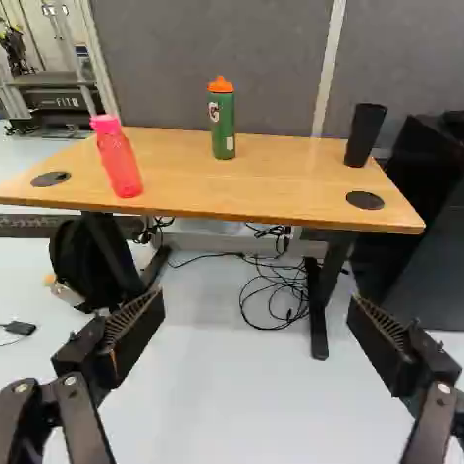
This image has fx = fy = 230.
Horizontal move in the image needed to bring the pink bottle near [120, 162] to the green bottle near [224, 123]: right.
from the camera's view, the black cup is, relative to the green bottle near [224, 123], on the right.
